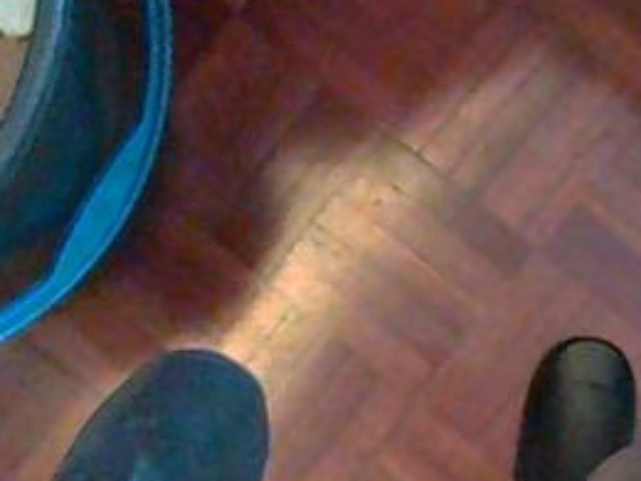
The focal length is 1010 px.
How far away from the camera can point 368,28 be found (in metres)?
0.674

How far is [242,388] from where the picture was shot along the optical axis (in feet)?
0.319

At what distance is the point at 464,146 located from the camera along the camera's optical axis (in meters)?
0.658

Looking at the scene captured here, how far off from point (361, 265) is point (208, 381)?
56.6 cm

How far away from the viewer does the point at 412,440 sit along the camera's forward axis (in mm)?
639

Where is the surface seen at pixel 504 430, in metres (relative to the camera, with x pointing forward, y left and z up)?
(0.634, -0.118, -0.123)

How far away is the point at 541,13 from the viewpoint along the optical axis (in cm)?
66.3

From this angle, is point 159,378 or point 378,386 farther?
point 378,386

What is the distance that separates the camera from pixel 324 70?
0.674 metres

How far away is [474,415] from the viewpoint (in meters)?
0.637

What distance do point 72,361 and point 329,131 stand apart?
0.735ft

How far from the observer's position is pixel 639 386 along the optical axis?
2.062 feet

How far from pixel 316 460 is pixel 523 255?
0.625ft

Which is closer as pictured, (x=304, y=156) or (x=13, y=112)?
(x=13, y=112)

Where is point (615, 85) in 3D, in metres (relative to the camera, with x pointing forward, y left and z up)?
(0.652, -0.193, 0.103)

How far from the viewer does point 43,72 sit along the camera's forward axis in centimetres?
38.2

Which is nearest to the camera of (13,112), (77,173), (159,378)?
(159,378)

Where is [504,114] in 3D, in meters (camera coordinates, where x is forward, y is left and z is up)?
(0.658, -0.120, 0.082)

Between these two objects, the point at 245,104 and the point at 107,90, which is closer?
the point at 107,90

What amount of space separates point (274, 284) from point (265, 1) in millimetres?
186

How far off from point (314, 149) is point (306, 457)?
0.661 feet

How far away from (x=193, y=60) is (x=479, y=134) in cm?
19.3

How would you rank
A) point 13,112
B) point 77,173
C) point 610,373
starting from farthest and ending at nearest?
point 610,373 > point 77,173 > point 13,112
